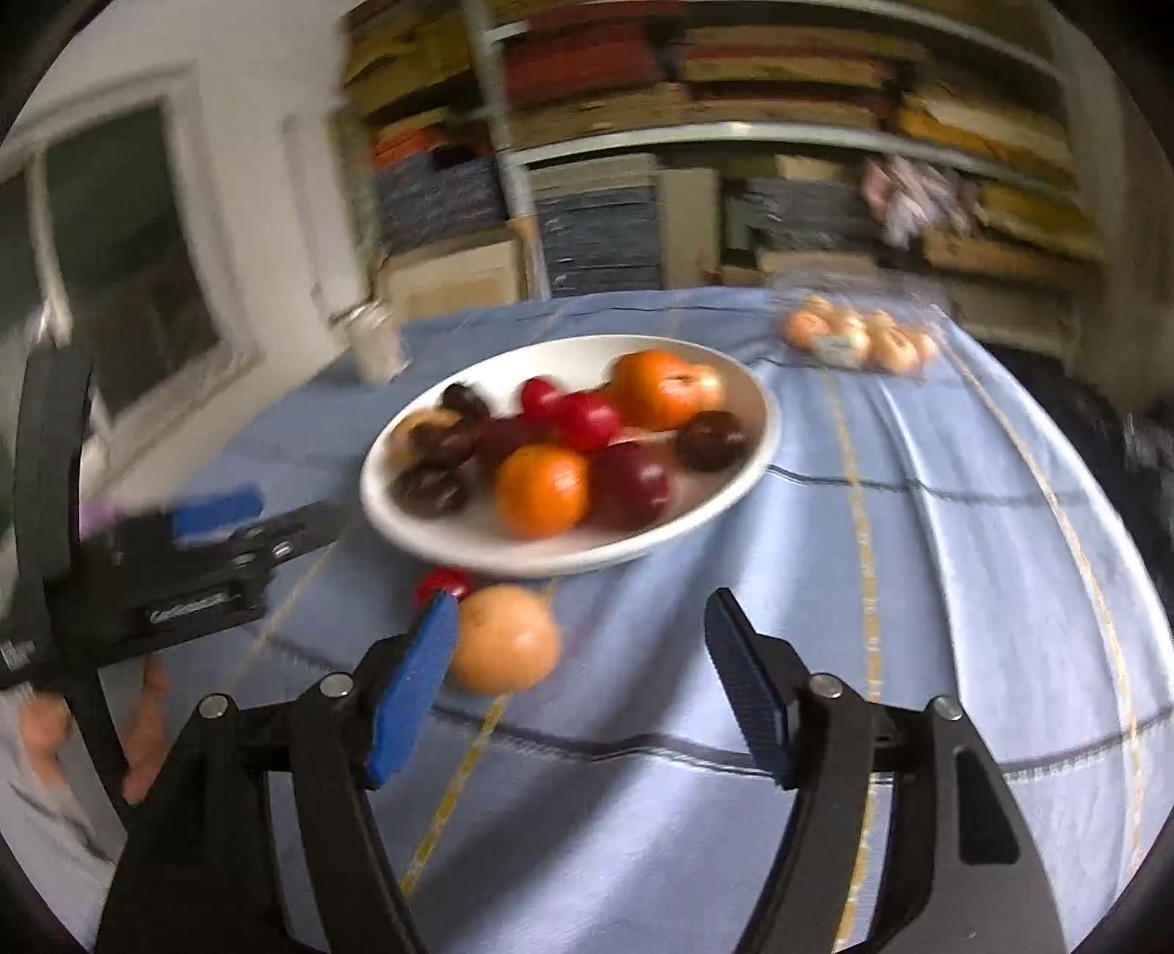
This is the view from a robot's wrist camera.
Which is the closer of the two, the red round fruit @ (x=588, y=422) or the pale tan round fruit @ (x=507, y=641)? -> Should be the pale tan round fruit.
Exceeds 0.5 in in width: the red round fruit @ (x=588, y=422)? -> yes
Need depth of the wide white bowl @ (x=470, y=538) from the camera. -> Around 23.5 cm.
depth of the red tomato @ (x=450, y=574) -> It's roughly 19.6 cm from the lens.
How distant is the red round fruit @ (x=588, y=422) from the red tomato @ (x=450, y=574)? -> 9.5 cm
